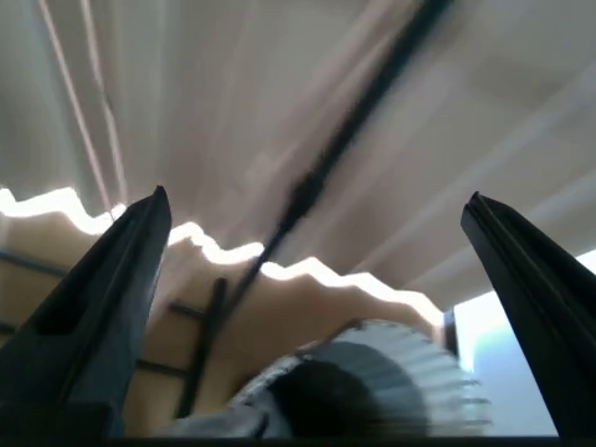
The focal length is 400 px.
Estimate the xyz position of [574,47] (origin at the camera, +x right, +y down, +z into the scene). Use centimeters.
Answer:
(41.8, -26.6, 61.5)

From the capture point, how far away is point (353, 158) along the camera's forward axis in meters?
0.86

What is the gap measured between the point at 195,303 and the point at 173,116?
531 mm

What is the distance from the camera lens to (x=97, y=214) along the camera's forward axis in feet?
3.52

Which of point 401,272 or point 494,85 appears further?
point 401,272

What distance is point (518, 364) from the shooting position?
102.0cm

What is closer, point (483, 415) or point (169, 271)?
point (483, 415)

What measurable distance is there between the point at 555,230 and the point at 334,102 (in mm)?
595

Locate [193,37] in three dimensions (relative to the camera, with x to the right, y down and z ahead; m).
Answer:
(-0.154, -0.273, 0.591)

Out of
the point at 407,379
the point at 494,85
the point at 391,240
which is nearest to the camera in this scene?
the point at 494,85

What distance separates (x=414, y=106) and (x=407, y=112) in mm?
17

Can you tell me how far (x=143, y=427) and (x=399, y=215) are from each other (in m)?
0.82

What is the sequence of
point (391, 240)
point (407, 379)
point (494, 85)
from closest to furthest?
point (494, 85) < point (407, 379) < point (391, 240)

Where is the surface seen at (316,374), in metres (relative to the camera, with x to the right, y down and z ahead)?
(0.045, 0.376, 1.010)

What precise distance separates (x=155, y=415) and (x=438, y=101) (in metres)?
0.92

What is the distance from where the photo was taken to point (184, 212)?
42.23 inches

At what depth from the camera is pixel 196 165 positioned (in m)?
0.88

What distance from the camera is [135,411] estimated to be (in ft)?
3.07

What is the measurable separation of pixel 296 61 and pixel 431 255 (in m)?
0.73

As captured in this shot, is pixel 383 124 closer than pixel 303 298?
Yes

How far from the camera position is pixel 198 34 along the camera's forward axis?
1.918ft

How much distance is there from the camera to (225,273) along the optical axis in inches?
44.87

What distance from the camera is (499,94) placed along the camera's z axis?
0.70 metres
